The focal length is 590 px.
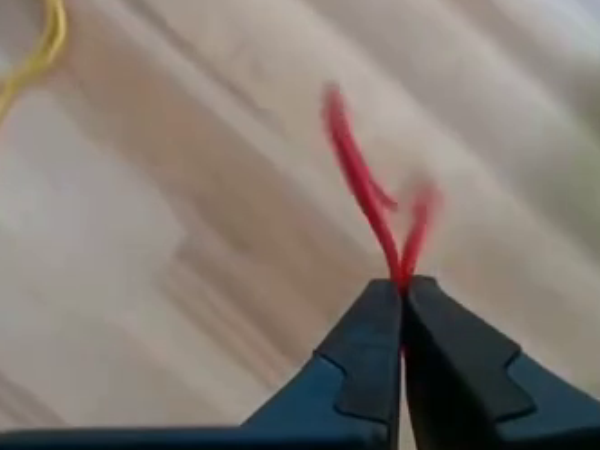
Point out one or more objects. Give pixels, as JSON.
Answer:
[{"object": "red rubber band", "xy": [367, 187]}]

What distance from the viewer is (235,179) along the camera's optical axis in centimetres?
21.9

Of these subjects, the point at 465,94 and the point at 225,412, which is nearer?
the point at 225,412

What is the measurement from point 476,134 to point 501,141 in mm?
11

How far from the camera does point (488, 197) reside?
229mm

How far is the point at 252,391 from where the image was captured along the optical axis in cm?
21.2

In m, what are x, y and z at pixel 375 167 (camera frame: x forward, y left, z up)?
(0.225, -0.029, 0.023)

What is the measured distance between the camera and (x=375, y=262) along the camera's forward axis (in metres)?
0.22

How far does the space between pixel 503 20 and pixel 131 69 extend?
15.1 cm

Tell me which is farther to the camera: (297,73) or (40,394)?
(297,73)

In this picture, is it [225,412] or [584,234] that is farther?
[584,234]

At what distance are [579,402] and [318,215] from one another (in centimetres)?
16.3

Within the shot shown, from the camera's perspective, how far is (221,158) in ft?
0.72

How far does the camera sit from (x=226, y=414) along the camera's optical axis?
0.691ft

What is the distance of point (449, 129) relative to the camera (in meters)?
0.23

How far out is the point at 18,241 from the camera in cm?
20.9

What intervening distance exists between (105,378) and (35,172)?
0.07m

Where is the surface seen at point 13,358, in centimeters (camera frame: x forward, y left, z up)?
(20.5, 9.5, -4.4)
